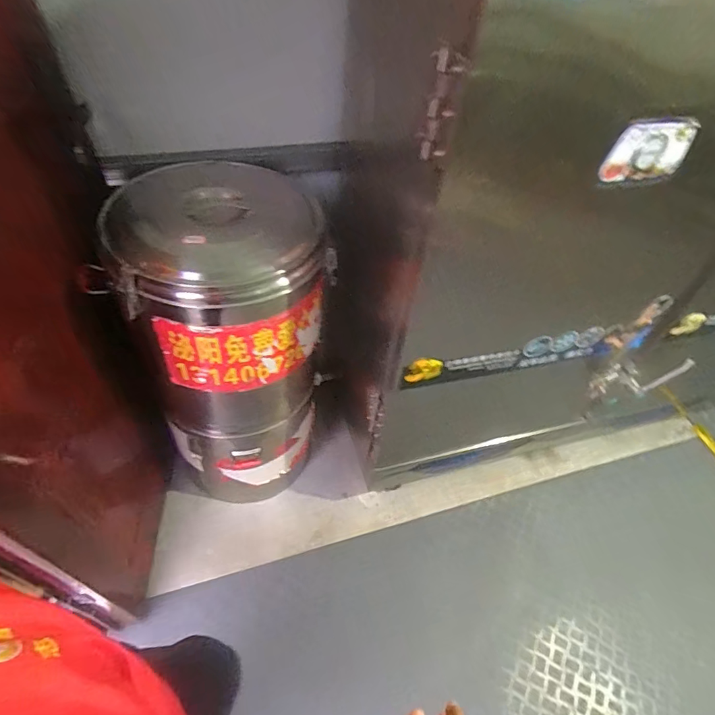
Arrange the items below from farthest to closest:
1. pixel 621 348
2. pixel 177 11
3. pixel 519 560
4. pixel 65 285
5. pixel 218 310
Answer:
pixel 519 560
pixel 621 348
pixel 65 285
pixel 218 310
pixel 177 11

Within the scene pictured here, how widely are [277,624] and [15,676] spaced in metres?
1.146

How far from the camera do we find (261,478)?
1.313m

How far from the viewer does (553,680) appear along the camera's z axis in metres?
1.155

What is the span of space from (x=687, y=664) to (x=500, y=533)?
56.9 centimetres

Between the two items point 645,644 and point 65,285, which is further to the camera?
point 645,644

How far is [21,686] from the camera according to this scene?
8.77 inches

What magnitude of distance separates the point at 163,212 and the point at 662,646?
1.713 metres

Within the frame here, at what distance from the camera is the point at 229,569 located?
1270mm

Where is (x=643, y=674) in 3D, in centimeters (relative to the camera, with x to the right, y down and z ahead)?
(76.5, 84.8, 118.2)

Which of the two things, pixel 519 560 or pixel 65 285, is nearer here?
pixel 65 285

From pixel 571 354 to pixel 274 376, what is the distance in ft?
2.227

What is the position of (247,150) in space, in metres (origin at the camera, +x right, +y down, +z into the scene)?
(-0.252, -0.475, 1.016)

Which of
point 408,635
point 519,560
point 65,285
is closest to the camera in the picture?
point 65,285

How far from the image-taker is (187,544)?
1286 millimetres

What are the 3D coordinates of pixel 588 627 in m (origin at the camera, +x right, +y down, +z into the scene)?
(0.647, 0.757, 1.240)

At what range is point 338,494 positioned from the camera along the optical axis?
1434 mm

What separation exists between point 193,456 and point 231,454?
100 mm

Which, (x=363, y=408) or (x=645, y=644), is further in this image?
(x=645, y=644)

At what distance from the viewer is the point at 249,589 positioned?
1253 mm

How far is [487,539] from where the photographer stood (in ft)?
4.519

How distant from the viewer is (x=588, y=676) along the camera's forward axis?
1.166 m

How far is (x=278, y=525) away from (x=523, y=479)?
82.5 cm
